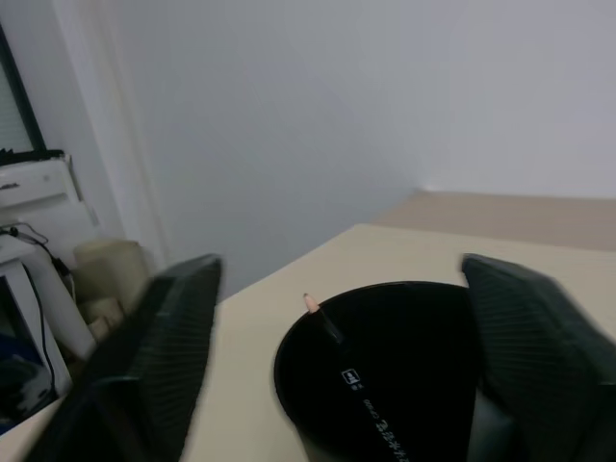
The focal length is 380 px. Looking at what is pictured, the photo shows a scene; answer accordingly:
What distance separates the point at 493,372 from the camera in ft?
0.269

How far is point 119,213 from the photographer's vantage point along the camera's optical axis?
118.3 centimetres

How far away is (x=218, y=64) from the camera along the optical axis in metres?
0.833

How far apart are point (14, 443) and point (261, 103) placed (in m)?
0.712

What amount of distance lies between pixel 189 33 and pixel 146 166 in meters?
0.459

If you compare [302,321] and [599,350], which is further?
[302,321]

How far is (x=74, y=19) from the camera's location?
1027mm

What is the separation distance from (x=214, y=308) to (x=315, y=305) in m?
0.086

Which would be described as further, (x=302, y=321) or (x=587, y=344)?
(x=302, y=321)

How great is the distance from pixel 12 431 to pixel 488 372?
11.04 inches

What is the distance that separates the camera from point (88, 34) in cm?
105.1

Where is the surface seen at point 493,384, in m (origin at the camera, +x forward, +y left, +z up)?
(0.082, -0.040, -0.033)

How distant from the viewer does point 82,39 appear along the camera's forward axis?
1048mm

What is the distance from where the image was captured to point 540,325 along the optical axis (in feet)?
0.220

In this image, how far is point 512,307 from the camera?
0.076m

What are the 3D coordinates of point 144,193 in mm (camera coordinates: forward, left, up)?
(1220, 532, 131)

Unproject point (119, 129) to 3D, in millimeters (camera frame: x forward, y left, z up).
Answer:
(1143, 577, 321)

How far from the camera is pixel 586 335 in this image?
62 millimetres

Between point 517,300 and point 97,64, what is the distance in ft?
4.270
